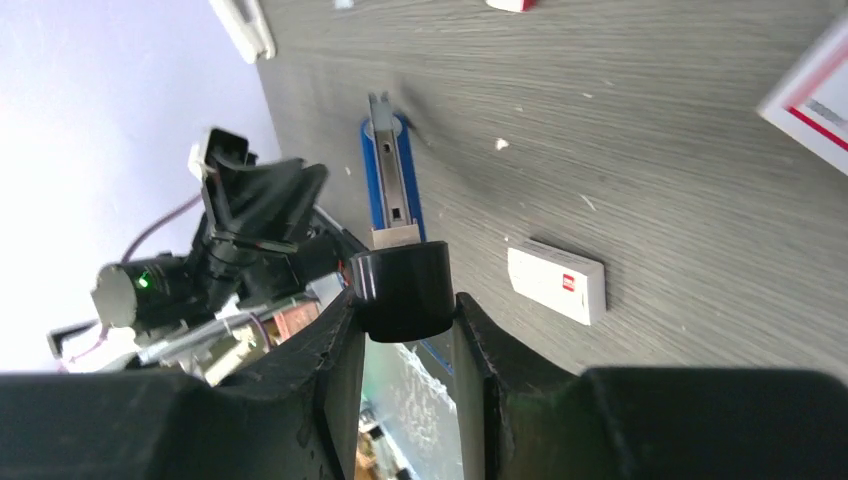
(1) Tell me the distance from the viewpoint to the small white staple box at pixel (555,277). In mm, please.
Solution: 226 millimetres
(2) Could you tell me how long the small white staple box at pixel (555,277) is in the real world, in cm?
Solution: 5.7 centimetres
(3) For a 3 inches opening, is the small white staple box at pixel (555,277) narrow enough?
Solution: yes
